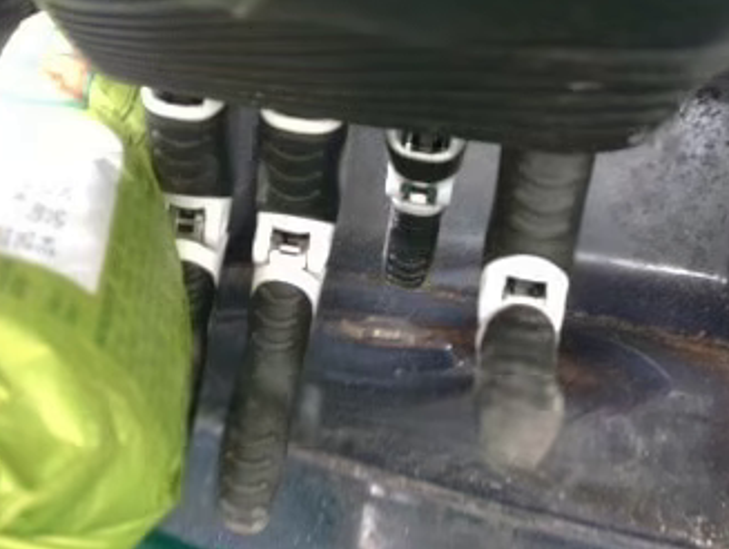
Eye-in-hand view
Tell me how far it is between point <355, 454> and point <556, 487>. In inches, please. About 1.9 inches.
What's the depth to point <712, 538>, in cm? About 14.9 centimetres.
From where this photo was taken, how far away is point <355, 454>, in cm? About 19.0 centimetres.
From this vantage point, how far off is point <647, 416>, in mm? About 161 millimetres.
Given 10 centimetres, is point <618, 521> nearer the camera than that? Nope.
